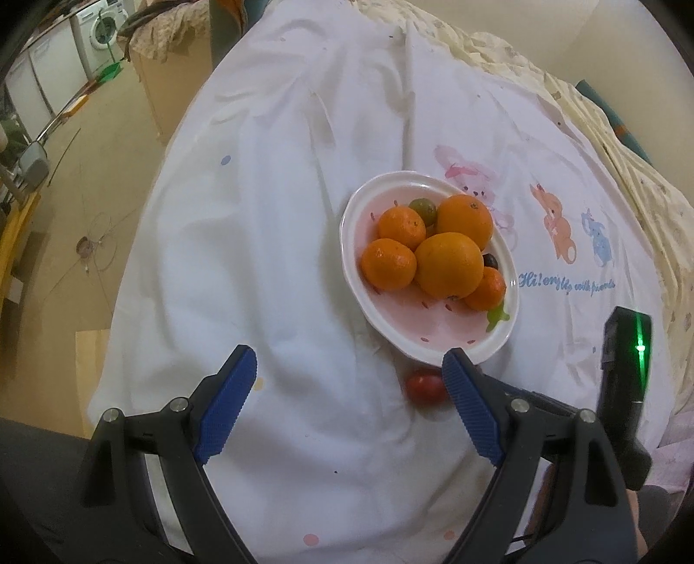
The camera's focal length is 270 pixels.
For the surface at <376, 218> versus the surface at <344, 100>, closer to the camera is the surface at <376, 218>.
The direct distance between the plate at pixel <347, 226> and the surface at <279, 405> works out to 5.8 inches.
As far as I can tell, the surface at <142, 238> is 7.4 inches from the camera.
The camera sees the plate at pixel <347, 226> at a depth of 8.5 inches.
Seen from the camera, the greenish fruit at pixel <424, 209> lies at a depth of 9.6 inches.
The distance of the greenish fruit at pixel <424, 209> from the surface at <337, 53> is about 13.9 inches.
From the viewpoint of this photo, the surface at <157, 168> is 29.2 inches away.
Going straight from the surface at <179, 132> to the surface at <376, 218> covers 9.7 inches.
